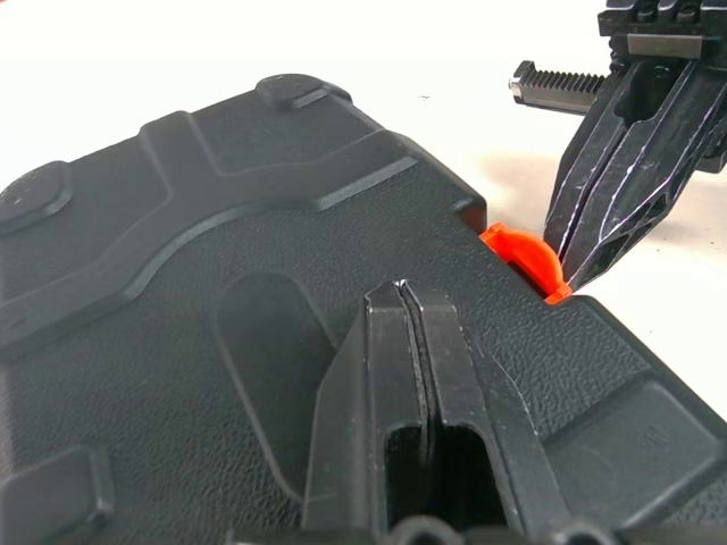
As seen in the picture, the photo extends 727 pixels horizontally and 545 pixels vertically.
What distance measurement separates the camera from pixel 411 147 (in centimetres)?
15.2

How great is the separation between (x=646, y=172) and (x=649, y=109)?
0.94 inches

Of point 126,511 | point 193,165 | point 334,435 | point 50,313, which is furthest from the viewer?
point 193,165

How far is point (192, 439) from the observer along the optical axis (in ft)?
0.335

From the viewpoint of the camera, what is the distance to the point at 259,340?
0.117 metres

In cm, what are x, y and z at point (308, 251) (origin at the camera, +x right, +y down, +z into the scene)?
(-1.6, -0.6, 13.3)

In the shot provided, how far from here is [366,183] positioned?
145 mm

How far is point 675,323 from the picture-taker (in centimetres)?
14.1

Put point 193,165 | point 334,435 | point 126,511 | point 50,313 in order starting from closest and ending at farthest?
point 334,435 → point 126,511 → point 50,313 → point 193,165

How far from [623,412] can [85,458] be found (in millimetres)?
120

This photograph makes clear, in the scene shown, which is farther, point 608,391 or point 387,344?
point 608,391

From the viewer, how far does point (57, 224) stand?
154 millimetres

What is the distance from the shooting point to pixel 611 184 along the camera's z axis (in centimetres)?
11.4

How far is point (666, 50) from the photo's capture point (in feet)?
0.384

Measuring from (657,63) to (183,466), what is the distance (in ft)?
0.517

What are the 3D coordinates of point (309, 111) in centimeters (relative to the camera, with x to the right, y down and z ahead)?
(-2.1, -6.3, 17.5)

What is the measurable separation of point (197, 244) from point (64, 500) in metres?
0.074

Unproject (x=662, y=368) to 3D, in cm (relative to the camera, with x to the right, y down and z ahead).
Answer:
(6.7, 2.2, 10.0)

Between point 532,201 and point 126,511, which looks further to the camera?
point 532,201

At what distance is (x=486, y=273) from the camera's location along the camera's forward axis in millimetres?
119

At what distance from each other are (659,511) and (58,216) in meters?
0.190

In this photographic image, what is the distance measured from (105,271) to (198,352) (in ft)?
0.148

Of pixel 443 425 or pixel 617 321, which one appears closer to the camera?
pixel 443 425
